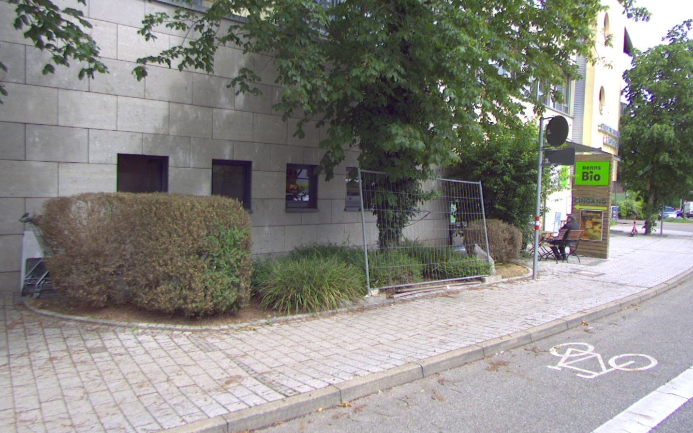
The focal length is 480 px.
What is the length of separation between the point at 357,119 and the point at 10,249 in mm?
5588

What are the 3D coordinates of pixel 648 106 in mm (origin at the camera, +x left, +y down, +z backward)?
(-15362, -5404, -25206)

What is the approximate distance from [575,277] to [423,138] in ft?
17.4

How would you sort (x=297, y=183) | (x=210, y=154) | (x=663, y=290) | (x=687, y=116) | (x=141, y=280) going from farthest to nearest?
(x=687, y=116) > (x=297, y=183) > (x=663, y=290) > (x=210, y=154) > (x=141, y=280)

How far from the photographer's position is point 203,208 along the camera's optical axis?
216 inches

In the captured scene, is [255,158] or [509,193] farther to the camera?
[509,193]

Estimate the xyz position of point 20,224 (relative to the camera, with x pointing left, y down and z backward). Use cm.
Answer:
(452, 12, -641)

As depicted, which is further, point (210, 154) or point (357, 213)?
point (357, 213)

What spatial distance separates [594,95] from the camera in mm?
21131

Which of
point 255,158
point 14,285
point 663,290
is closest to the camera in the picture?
point 14,285

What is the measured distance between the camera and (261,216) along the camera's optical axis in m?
8.90

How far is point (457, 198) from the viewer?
13.4 m

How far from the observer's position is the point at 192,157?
7929mm

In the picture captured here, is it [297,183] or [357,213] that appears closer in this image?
[357,213]

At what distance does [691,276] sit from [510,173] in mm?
4640

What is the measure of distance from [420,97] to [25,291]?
21.2 ft

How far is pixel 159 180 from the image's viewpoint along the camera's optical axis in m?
7.81

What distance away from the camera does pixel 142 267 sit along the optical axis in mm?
5475

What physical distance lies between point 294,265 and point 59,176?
364 cm

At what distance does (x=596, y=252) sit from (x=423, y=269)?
28.6ft

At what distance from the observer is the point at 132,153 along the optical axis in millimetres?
7458

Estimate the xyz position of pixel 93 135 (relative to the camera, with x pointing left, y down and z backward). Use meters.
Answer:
(3.79, -1.16, -6.95)

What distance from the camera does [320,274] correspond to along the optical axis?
6697mm
